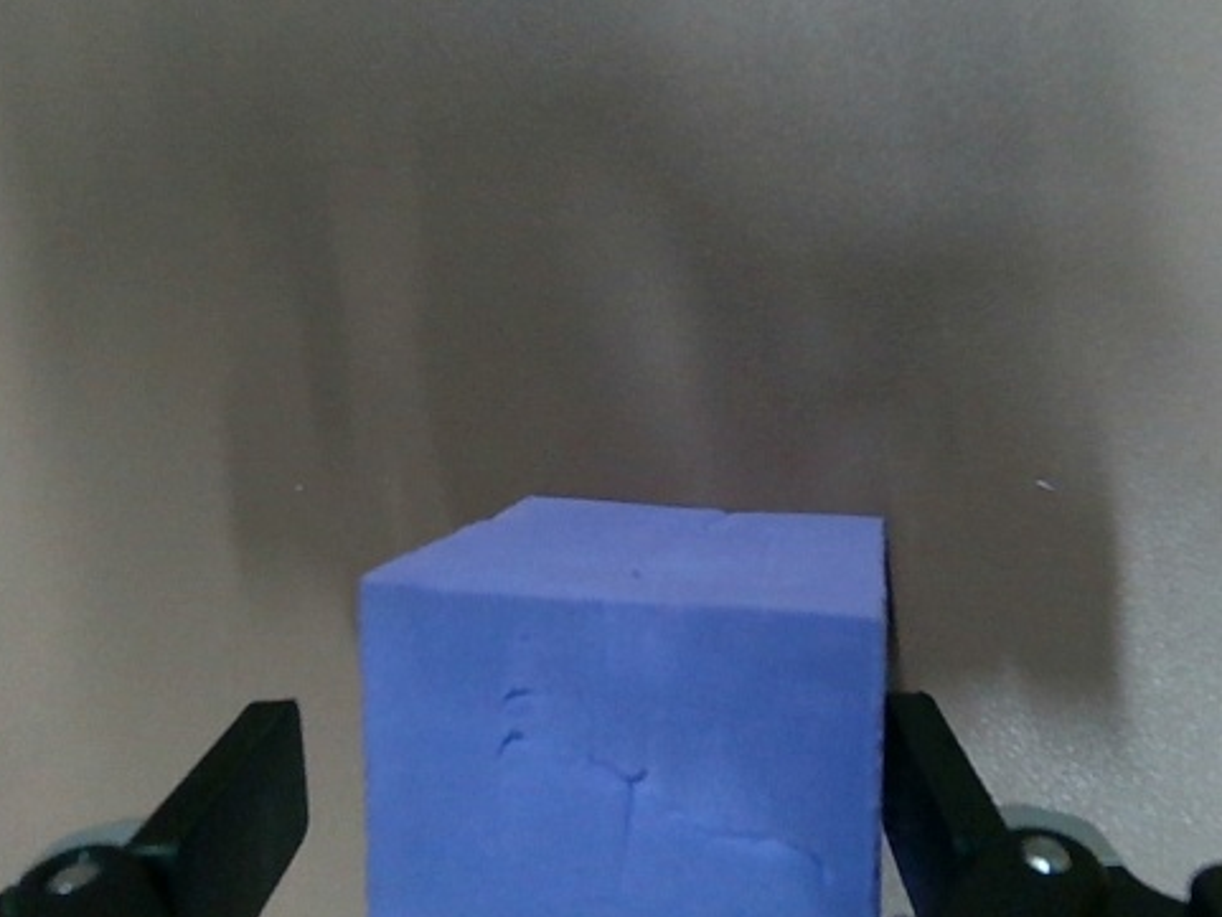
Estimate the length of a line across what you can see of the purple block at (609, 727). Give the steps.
Real span ≈ 5.8 cm
Edge pixels: (367, 727), (880, 727)
Span in the image = 880 − 367 = 513 px
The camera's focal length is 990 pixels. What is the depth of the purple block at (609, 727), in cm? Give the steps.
Depth = focal length × real span / span in the image = 990 × 5.8 / 513 = 11.2 cm
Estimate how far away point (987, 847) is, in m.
0.108
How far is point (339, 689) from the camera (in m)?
0.182
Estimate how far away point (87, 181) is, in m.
0.194
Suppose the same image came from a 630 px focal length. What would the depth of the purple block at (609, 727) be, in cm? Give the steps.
Depth = focal length × real span / span in the image = 630 × 5.8 / 513 = 7.1 cm
